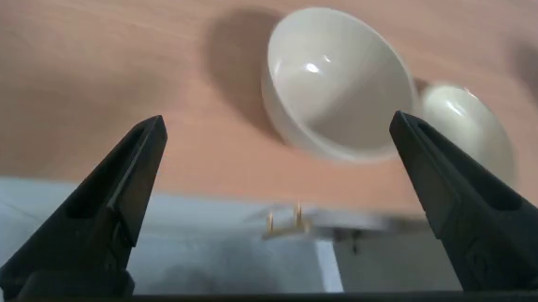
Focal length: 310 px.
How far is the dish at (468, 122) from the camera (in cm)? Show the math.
True size ≈ 13.7 cm
Edges: (425, 89), (514, 158)
Size in the image = √((514 - 425)² + (158 - 89)²) = 113 px
Distance = focal length · true size / size in the image = 310 · 13.7 / 113 = 37.6 cm
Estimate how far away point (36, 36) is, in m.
0.214
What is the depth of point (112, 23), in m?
0.243
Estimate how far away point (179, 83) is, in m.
0.243
